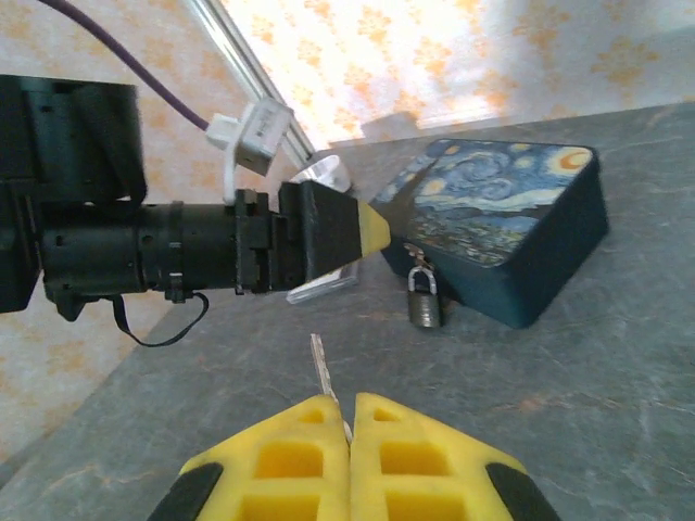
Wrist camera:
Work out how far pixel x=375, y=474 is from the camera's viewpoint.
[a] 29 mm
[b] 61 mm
[b]

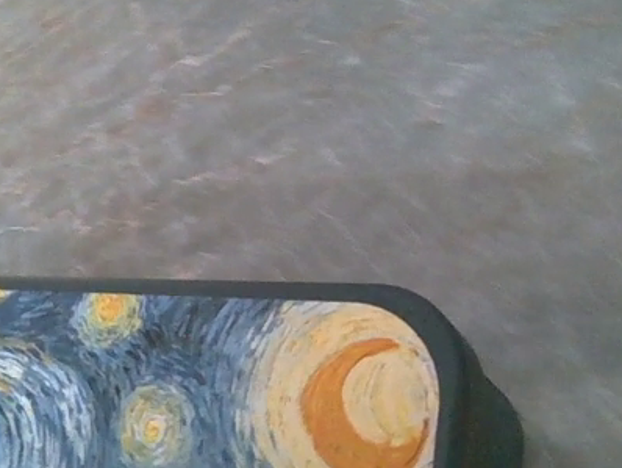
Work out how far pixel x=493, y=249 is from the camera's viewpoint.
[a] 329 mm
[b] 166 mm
[b]

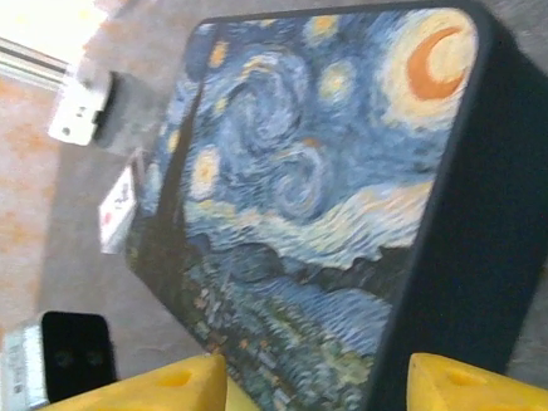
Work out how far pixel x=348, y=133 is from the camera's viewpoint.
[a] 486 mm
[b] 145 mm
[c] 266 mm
[b]

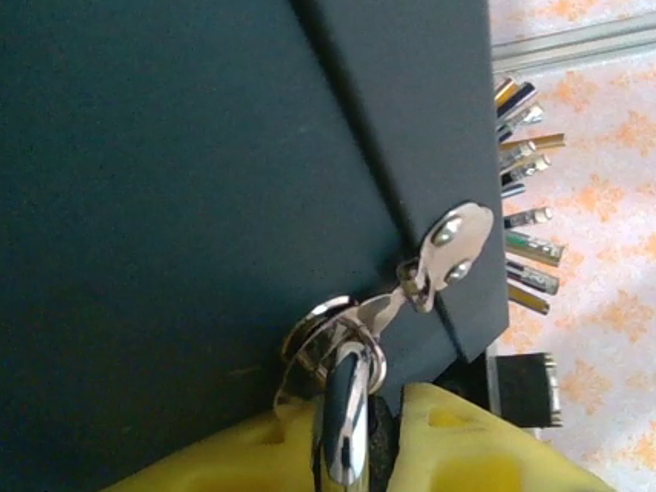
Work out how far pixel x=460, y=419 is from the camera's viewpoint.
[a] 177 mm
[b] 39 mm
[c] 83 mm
[c]

